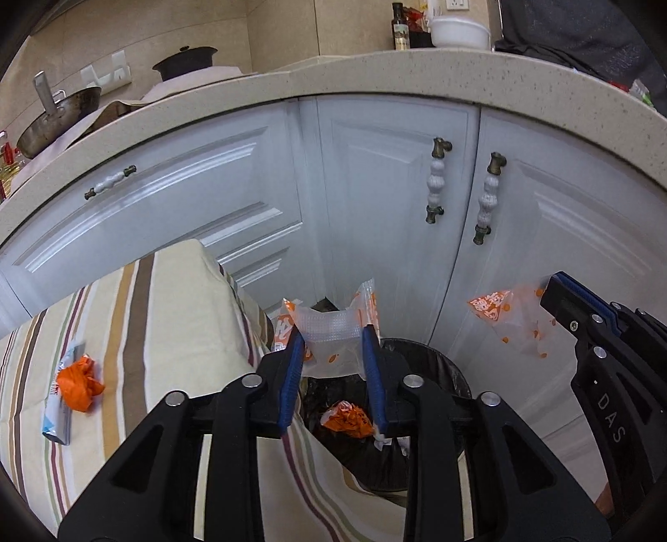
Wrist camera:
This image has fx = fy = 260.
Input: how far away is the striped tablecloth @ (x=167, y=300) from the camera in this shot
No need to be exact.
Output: The depth of the striped tablecloth @ (x=167, y=300) is 24cm.
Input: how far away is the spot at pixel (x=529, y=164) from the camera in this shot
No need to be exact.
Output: The depth of the spot at pixel (x=529, y=164) is 20cm.
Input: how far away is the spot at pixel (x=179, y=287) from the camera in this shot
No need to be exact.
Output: The depth of the spot at pixel (x=179, y=287) is 25cm.
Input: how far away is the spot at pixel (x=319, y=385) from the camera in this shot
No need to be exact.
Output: The depth of the spot at pixel (x=319, y=385) is 40cm.
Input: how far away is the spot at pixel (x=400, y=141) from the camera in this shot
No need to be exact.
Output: The depth of the spot at pixel (x=400, y=141) is 33cm.
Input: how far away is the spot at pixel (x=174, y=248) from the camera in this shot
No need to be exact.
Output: The depth of the spot at pixel (x=174, y=248) is 32cm.
